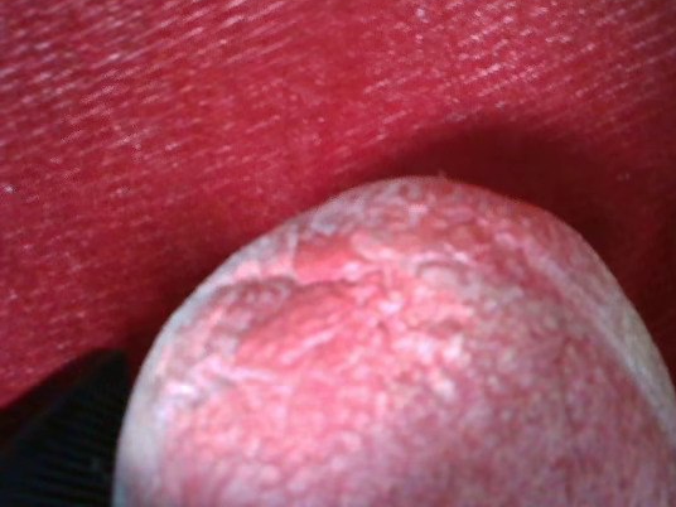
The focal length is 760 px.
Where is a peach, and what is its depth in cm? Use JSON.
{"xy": [415, 367], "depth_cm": 7.4}
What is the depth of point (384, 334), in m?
0.08
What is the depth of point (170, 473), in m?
0.08
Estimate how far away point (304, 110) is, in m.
0.12
